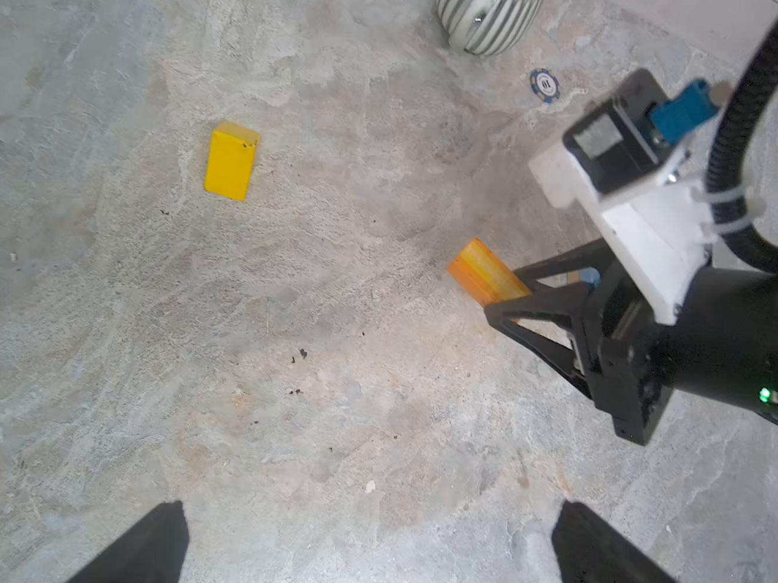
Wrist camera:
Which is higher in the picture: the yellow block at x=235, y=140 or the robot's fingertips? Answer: The yellow block at x=235, y=140.
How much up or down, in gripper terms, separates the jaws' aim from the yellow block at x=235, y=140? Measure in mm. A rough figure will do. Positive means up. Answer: 54
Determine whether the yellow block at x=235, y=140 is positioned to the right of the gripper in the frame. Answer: No.
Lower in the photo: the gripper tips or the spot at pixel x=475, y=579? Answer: The spot at pixel x=475, y=579.
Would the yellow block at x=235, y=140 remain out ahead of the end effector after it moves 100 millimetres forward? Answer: Yes.
